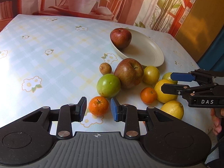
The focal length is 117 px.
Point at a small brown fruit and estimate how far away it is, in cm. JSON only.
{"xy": [105, 68], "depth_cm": 25.3}
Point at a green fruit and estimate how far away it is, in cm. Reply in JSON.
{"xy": [108, 85], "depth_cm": 20.1}
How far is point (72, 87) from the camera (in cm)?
22.9
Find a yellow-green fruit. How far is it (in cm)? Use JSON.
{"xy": [151, 74], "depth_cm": 25.4}
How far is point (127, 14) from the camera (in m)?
0.58
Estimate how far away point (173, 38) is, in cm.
58.9
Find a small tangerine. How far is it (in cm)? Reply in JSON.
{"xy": [98, 106], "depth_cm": 18.6}
